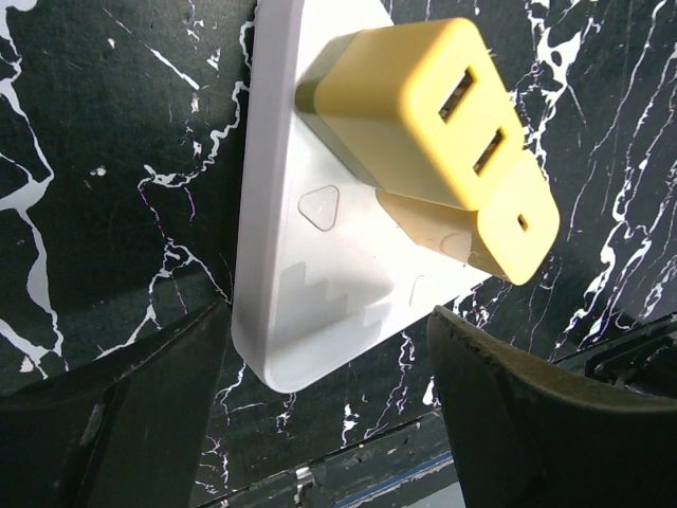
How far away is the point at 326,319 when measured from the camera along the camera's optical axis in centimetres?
14.9

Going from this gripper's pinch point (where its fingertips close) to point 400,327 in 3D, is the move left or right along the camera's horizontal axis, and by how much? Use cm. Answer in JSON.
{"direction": "right", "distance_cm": 3.1}

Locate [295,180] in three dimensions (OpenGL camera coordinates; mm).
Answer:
(-10, 22, -122)

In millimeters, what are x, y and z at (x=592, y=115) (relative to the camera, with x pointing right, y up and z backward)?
(142, 76, -222)

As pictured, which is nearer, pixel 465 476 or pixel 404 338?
pixel 465 476

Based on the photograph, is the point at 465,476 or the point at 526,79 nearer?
the point at 465,476

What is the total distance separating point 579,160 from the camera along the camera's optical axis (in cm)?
23.6

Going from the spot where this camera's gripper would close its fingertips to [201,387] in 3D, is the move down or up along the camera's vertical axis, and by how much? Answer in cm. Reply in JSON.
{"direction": "down", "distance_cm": 1.9}

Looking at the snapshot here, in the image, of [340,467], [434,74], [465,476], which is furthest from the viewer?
[340,467]

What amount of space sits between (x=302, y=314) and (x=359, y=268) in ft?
0.09

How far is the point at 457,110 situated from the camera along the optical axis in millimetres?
87

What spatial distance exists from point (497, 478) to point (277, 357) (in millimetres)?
78

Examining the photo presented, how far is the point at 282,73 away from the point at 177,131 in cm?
4.8

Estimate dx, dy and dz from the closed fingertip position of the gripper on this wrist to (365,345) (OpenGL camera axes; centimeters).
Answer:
(1.6, -1.7, -1.8)

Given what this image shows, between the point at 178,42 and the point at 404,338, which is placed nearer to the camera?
the point at 178,42

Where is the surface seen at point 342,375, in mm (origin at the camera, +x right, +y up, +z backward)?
(7, -69, -241)

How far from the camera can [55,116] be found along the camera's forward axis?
122mm

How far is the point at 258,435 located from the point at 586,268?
256 mm

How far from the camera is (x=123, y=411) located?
0.07m

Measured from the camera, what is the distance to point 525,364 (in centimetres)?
8.9

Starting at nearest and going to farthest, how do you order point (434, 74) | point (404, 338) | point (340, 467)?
point (434, 74), point (404, 338), point (340, 467)

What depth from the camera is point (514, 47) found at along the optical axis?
179mm

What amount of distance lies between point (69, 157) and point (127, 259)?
41 millimetres

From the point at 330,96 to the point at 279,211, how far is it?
0.04 metres

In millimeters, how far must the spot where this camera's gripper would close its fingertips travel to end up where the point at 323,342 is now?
13

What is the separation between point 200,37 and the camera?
128 millimetres

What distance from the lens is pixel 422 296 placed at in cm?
17.8
